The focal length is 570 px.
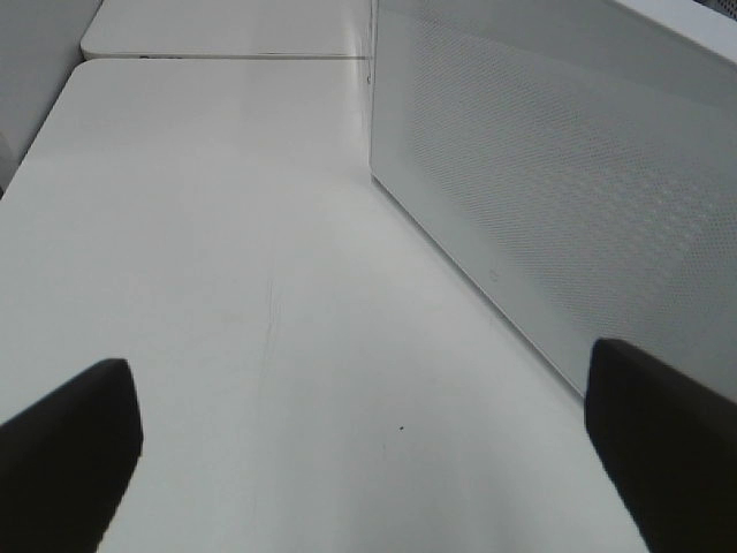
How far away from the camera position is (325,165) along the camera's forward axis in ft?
1.869

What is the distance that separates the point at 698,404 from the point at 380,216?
0.437 metres

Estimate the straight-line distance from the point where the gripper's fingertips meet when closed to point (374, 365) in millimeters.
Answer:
296

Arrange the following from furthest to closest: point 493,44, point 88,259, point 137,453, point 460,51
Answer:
point 88,259, point 460,51, point 493,44, point 137,453

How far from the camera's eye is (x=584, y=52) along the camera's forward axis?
0.944 ft

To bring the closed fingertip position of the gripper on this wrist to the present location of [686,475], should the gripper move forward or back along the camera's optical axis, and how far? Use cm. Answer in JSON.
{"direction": "back", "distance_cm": 3.1}

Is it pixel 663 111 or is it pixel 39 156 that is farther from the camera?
pixel 39 156

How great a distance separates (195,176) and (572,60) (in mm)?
377

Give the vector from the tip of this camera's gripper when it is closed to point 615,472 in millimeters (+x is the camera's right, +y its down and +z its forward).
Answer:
(49, 12, -9)

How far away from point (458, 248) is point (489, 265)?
0.128 ft

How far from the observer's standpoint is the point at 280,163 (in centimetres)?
57.2

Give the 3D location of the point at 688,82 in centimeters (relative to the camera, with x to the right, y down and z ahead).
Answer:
(13.9, -7.3, 24.7)

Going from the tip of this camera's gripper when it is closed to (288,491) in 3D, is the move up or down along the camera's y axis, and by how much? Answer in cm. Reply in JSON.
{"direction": "down", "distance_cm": 11.5}

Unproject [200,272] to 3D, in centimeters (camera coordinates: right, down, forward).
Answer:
(-13.7, 1.7, 47.1)

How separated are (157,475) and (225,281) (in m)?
0.158

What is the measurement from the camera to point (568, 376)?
403mm

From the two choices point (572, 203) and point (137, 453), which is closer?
point (137, 453)

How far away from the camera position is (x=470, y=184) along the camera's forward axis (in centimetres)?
41.5

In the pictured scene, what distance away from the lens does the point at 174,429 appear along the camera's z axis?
1.238 feet

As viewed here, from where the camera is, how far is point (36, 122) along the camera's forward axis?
611 millimetres

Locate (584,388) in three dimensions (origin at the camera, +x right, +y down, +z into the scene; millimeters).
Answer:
(149, 94, 391)

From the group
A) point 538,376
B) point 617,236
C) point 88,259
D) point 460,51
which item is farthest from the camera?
point 88,259

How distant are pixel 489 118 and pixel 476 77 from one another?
0.027 m

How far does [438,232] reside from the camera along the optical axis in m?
0.483

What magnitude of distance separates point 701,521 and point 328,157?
520 mm

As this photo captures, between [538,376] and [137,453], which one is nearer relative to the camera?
[137,453]

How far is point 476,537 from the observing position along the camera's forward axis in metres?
0.334
